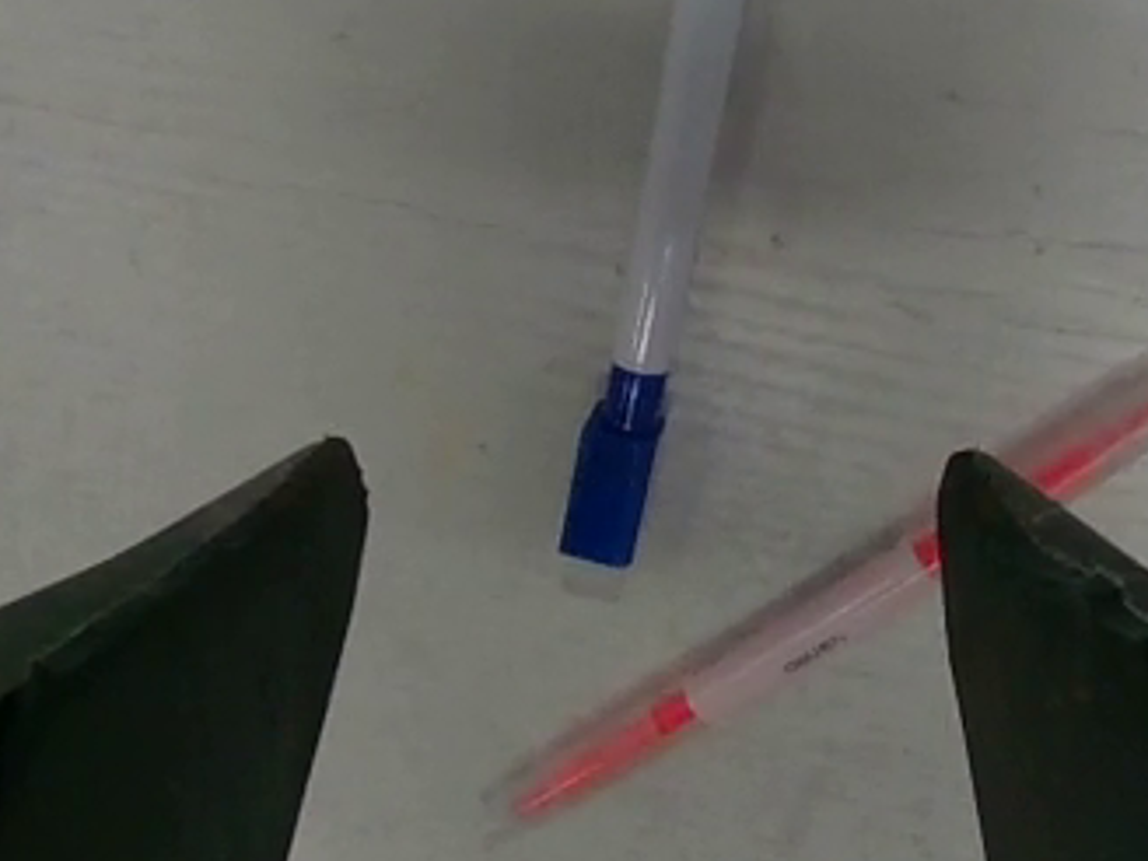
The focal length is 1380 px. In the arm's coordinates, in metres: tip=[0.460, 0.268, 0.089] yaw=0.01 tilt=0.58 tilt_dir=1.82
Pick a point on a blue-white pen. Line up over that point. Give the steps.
Blue-white pen: pixel (621, 432)
Spot straight below the gripper: (736, 299)
Gap right in the image ≈ -0.017 m
Gap up in the image ≈ -0.020 m
Image right, in the arm's axes = (cos(yaw), sin(yaw)) = (cos(0.01), sin(0.01)) = (1.000, 0.010)
Image up, in the arm's axes = (-sin(yaw), cos(yaw)) = (-0.010, 1.000)
Move = gap right · image right + gap up · image up = -0.017 · (1.000, 0.010) + (-0.020) · (-0.010, 1.000) = (-0.017, -0.020) m
Goal = tip + move = (0.460, 0.268) + (-0.017, -0.020) = (0.443, 0.248) m
Distance to move = √((-0.017)² + (-0.020)²) = 0.026 m
Lined up before moving (within 0.02 m)? 0.026 ≥ 0.02, so no
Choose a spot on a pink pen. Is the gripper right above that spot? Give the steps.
Pink pen: pixel (1118, 418)
Spot straight below the gripper: (736, 299)
Gap right in the image ≈ 0.060 m
Gap up in the image ≈ -0.017 m
Image right, in the arm's axes = (cos(yaw), sin(yaw)) = (cos(0.01), sin(0.01)) = (1.000, 0.010)
Image up, in the arm's axes = (-sin(yaw), cos(yaw)) = (-0.010, 1.000)
Move = gap right · image right + gap up · image up = 0.060 · (1.000, 0.010) + (-0.017) · (-0.010, 1.000) = (0.060, -0.016) m
Goal = tip + move = (0.460, 0.268) + (0.060, -0.016) = (0.520, 0.252) m
Distance to move = √(0.060² + (-0.016)²) = 0.062 m
Lined up (within 0.02 m)? 0.062 ≥ 0.02, so no
